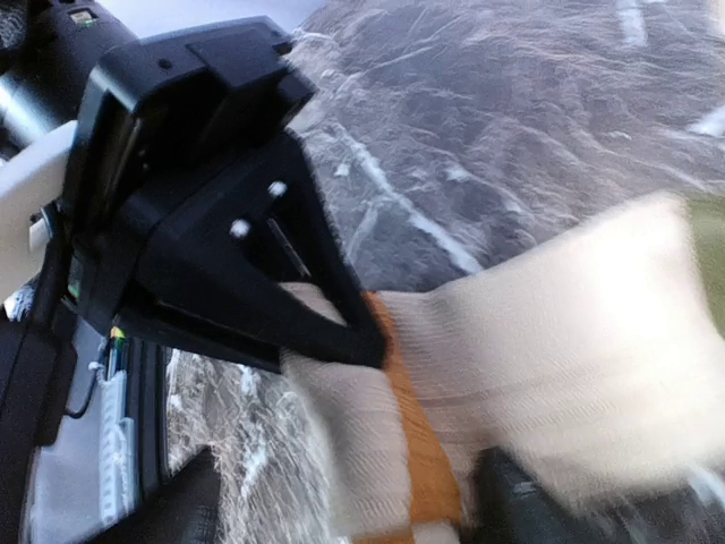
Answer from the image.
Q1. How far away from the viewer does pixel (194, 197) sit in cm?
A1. Approximately 7.8 centimeters

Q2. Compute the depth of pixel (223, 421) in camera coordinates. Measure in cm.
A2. Approximately 18.0 centimeters

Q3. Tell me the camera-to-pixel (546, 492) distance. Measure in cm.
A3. Approximately 6.7 centimeters

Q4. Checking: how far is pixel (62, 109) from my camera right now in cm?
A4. Approximately 7.0 centimeters

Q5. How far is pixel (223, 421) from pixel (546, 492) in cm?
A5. Approximately 15.8 centimeters

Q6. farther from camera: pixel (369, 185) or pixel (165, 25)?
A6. Pixel (165, 25)

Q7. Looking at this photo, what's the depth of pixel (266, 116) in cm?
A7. Approximately 9.6 centimeters

